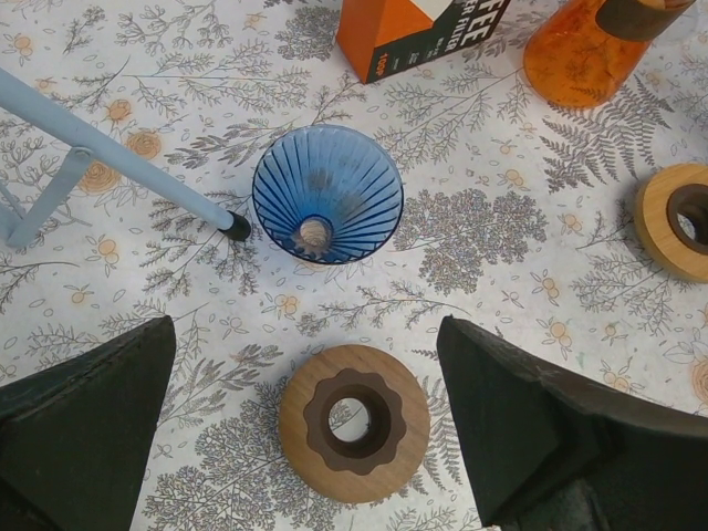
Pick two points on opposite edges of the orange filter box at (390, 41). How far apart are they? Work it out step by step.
Real size ≈ 13.2 cm
Edge pixels: (337, 41), (481, 41)
Size in pixels = 481 - 337 = 144 px
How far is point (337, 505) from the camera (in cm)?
32.1
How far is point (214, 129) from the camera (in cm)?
39.2
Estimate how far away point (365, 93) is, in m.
0.41
